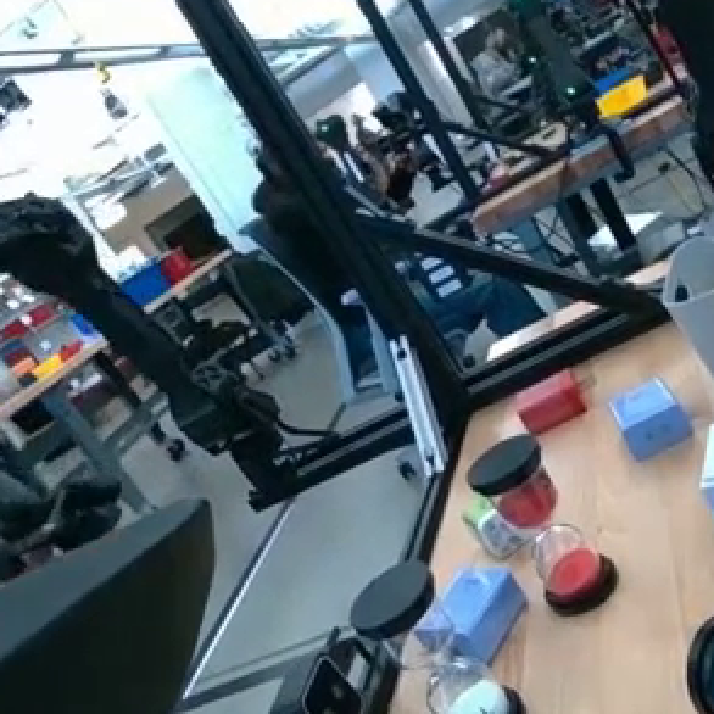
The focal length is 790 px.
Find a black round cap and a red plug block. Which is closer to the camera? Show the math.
Black round cap: pixel (393, 600), depth ≈ 38.2 cm
Red plug block: pixel (549, 403), depth ≈ 69.9 cm
Comparison: 38.2 < 69.9
Closer: black round cap
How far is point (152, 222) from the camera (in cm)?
482.9
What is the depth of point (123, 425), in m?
4.479
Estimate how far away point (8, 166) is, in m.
4.535
